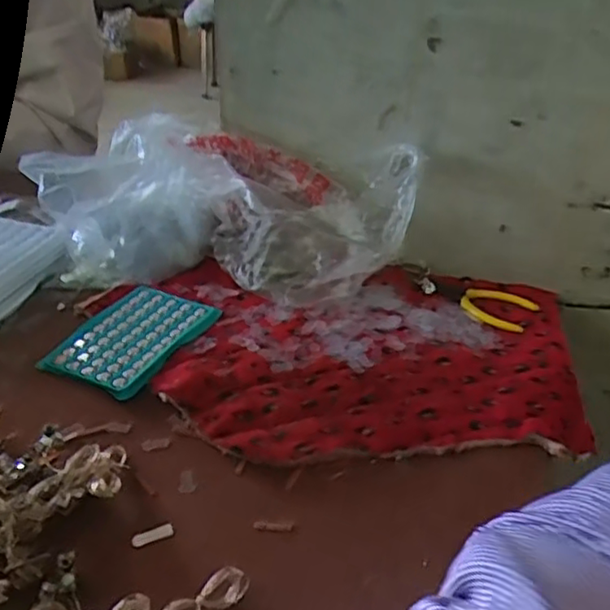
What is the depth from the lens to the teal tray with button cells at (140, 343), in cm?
54.5
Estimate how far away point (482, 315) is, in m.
0.58
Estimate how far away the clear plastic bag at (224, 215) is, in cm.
61.3
